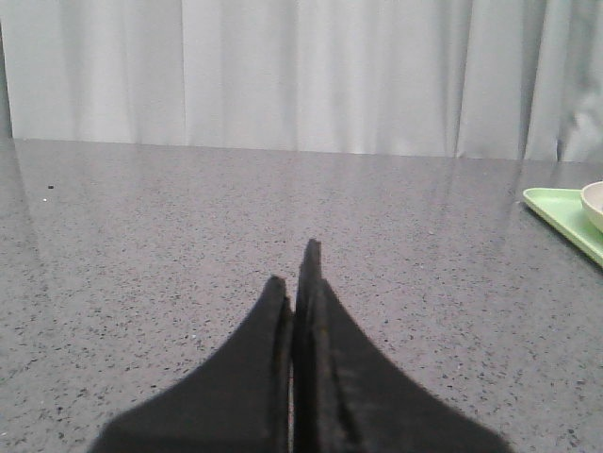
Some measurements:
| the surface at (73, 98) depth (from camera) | 757 millimetres |
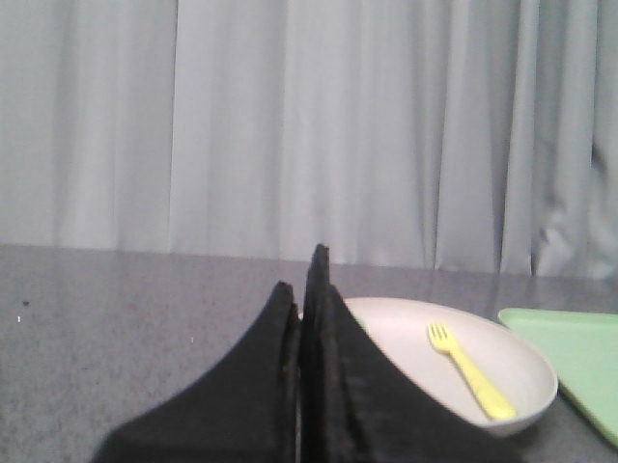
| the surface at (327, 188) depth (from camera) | 778 millimetres |
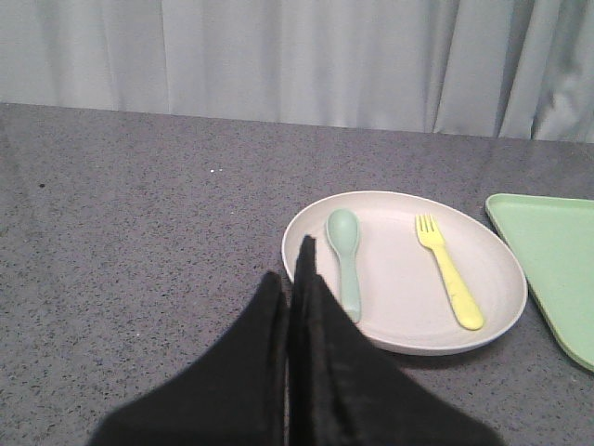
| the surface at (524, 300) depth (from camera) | 396 millimetres |
